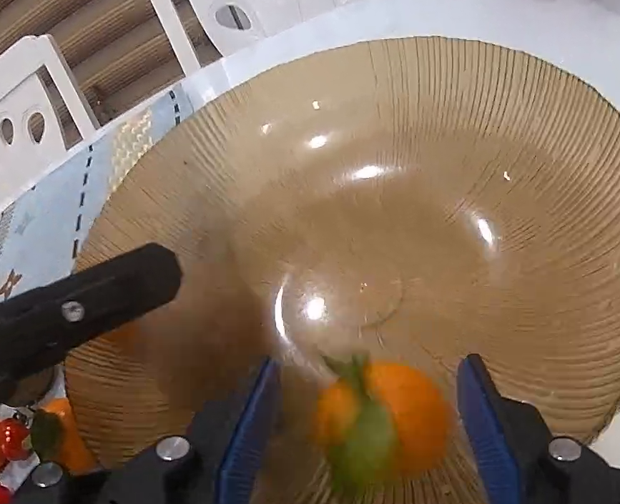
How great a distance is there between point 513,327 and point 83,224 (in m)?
0.37

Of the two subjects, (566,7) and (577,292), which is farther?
(566,7)

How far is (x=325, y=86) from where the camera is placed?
0.865ft

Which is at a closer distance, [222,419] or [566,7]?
[222,419]

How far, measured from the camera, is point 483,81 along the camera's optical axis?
0.711 ft

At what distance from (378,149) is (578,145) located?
11.7cm

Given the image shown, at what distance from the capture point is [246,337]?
0.716 feet

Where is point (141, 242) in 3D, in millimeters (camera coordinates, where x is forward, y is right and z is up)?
(237, -95, 5)

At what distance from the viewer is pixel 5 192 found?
0.64 meters

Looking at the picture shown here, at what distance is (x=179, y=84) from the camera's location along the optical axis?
20.13 inches

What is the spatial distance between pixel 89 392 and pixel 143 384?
2.6 cm

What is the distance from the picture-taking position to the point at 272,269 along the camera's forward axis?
0.24 m

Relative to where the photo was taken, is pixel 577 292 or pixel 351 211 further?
pixel 351 211

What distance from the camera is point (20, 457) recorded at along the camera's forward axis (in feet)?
0.74

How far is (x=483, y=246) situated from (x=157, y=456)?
179mm

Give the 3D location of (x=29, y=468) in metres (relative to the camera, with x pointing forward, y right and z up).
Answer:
(0.227, -0.194, -0.142)

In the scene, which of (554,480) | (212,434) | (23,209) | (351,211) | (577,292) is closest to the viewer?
(554,480)

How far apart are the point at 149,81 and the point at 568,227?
70.01 inches

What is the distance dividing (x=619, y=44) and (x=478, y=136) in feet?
0.79

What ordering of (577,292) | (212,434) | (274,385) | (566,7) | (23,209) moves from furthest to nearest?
(23,209) → (566,7) → (577,292) → (274,385) → (212,434)

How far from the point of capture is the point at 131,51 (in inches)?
59.87

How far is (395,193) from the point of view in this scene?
0.798 ft

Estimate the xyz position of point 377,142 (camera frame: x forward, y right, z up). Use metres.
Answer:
(0.255, 0.039, 0.065)
